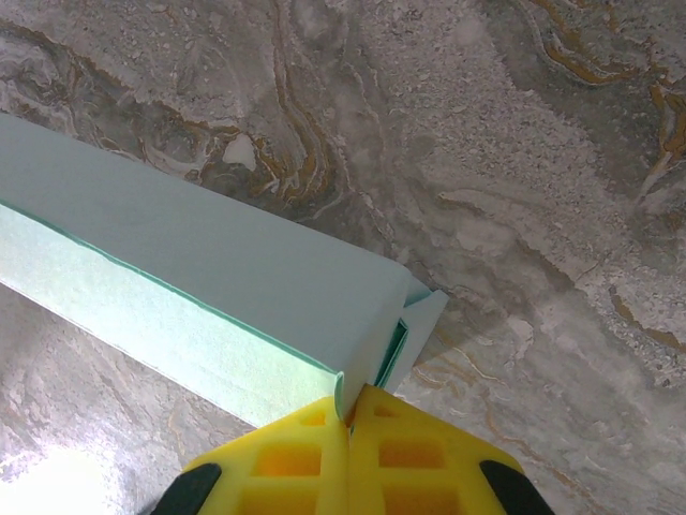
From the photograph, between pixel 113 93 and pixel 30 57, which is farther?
pixel 30 57

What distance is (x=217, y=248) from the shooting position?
10.0 cm

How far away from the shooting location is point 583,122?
17.3 centimetres

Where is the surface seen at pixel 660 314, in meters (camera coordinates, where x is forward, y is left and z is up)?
(0.166, -0.127, -0.023)

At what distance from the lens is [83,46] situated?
26.3 cm

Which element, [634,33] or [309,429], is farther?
[634,33]

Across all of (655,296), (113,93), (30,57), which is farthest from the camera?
(30,57)

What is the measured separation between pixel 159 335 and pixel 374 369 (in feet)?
0.18

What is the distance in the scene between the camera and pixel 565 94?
175 mm

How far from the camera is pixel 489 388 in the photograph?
188 millimetres

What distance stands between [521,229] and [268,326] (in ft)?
0.45

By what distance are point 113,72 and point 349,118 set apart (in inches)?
6.29

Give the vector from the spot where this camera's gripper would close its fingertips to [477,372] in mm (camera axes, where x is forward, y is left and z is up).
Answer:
(96, -59, -17)

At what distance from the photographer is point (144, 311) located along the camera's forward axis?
10.4 centimetres

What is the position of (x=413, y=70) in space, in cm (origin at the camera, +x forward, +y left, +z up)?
(19.6, -3.2, 8.8)

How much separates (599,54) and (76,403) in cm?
34.7

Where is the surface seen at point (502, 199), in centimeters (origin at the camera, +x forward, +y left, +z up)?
(18.5, -7.0, 2.6)

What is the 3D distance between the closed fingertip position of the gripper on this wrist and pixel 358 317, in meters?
0.02

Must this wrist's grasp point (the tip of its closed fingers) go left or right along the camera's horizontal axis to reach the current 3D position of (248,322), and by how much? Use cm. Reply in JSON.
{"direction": "left", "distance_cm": 2.0}

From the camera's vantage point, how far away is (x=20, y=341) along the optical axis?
28.7 cm

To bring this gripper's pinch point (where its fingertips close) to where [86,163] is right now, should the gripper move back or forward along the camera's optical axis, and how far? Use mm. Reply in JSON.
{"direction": "forward", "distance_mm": 29}

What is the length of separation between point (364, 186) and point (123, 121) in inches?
6.30

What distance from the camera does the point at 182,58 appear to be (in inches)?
9.39

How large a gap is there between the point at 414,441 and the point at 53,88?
31.9 centimetres

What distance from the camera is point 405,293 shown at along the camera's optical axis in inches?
3.99

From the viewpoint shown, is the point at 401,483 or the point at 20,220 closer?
the point at 401,483

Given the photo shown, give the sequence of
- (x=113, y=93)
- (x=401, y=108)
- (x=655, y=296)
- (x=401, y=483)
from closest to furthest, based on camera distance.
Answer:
1. (x=401, y=483)
2. (x=655, y=296)
3. (x=401, y=108)
4. (x=113, y=93)
